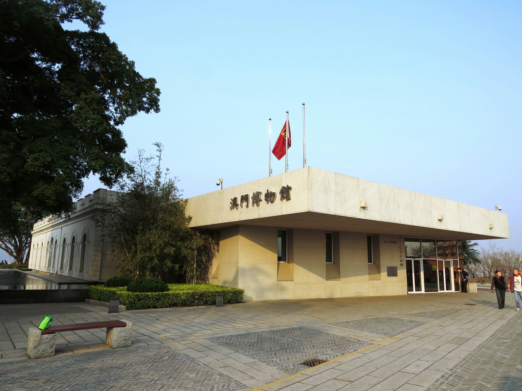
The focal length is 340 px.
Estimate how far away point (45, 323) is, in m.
6.352
